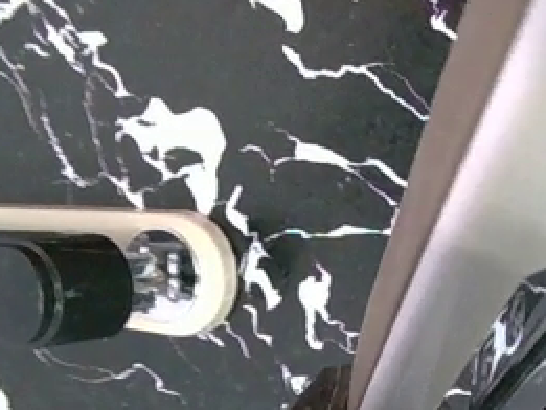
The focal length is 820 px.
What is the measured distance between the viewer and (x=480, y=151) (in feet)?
0.233

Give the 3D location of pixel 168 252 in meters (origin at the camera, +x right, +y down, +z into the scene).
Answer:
(-0.029, 0.014, 0.239)

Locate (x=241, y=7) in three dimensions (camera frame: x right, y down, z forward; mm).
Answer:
(-8, -55, 237)

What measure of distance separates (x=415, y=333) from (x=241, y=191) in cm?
14.9

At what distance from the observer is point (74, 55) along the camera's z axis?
27.1 cm

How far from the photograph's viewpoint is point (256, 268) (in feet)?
0.783

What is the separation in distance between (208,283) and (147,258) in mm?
18

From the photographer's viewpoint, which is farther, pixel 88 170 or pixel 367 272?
pixel 88 170

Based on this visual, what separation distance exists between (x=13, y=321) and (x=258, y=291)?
6.8cm

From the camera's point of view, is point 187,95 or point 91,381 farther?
point 91,381

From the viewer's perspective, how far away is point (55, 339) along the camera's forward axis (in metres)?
0.202

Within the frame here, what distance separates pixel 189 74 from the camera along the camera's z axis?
0.814 feet

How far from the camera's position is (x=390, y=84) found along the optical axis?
214 mm

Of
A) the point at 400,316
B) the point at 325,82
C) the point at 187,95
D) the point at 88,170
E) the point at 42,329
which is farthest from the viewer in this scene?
the point at 88,170

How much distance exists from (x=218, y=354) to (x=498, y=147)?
188 millimetres

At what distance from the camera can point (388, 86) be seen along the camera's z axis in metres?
0.214

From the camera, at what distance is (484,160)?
0.071 metres

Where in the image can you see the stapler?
[436, 197]
